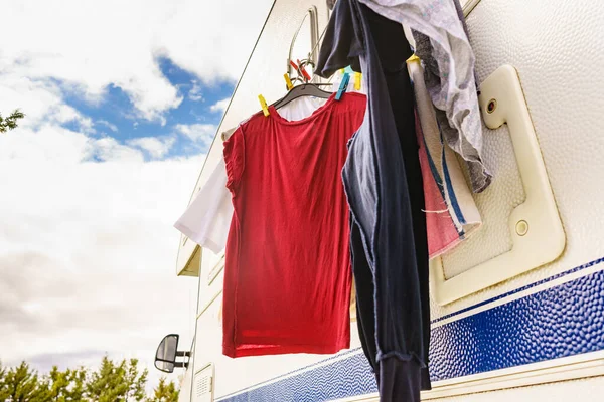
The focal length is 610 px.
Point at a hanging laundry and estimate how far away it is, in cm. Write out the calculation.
Pixel: (289, 232)
Endpoints: (279, 353), (299, 120)
Span in the image = √((299 - 279)² + (353 - 120)²) = 234 px
True span ≈ 51.7 cm
Distance = focal length × true span / span in the image = 610 × 51.7 / 234 = 134.8 cm
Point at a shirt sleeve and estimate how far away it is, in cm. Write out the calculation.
Pixel: (209, 213)
Endpoints: (200, 245), (222, 160)
Span in the image = √((222 - 200)² + (245 - 160)²) = 88 px
True span ≈ 21.8 cm
Distance = focal length × true span / span in the image = 610 × 21.8 / 88 = 151.1 cm
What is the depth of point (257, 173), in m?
1.428
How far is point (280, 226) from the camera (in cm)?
136.3
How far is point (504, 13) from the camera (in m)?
1.145
